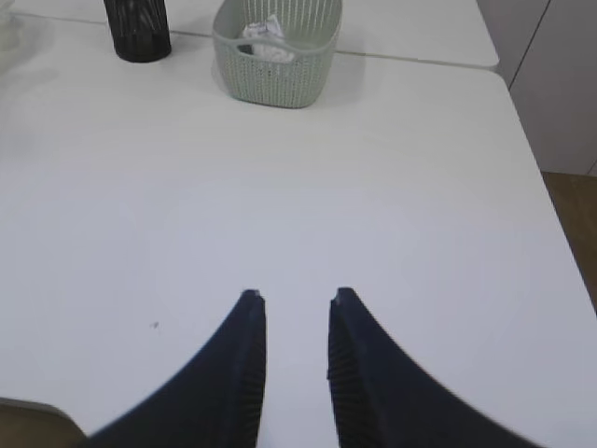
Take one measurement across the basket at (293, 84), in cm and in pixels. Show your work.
Real size ≈ 14.5 cm
Edges: (215, 54), (332, 54)
Size in pixels = 332 - 215 = 117 px
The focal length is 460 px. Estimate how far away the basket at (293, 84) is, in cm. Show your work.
Distance = focal length × real size / size in pixels = 460 × 14.5 / 117 = 57.0 cm
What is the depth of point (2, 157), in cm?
50.7
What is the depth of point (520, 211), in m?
0.51
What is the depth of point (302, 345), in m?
0.38
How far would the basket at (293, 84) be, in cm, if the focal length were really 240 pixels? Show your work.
Distance = focal length × real size / size in pixels = 240 × 14.5 / 117 = 29.7 cm
